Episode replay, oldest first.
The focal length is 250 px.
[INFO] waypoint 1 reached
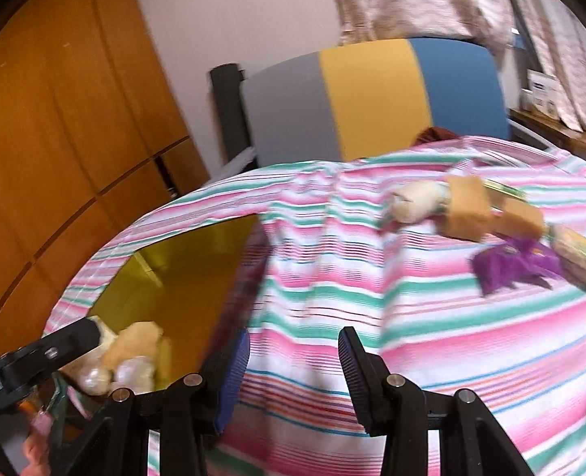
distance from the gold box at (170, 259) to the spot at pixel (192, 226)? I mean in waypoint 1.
About 119 mm.

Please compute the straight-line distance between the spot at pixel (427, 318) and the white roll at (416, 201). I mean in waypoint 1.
About 134 mm.

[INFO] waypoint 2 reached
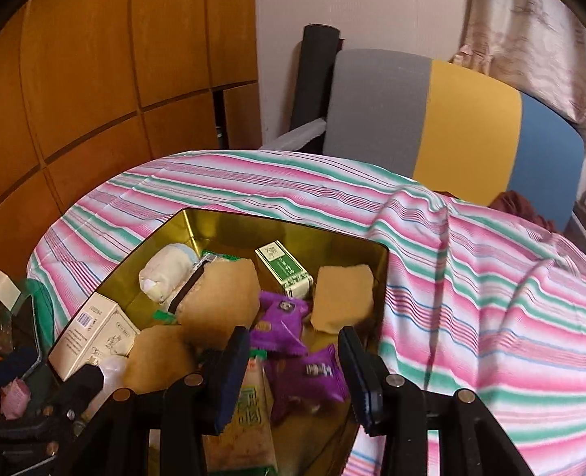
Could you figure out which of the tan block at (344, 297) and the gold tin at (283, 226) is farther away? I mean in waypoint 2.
The gold tin.

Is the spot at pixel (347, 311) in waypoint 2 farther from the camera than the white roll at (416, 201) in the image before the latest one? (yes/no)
No.

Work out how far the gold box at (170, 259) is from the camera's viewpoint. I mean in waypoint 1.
About 401 mm.

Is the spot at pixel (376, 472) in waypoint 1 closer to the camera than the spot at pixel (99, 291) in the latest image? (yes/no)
Yes.

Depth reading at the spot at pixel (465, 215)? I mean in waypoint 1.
About 226 mm.

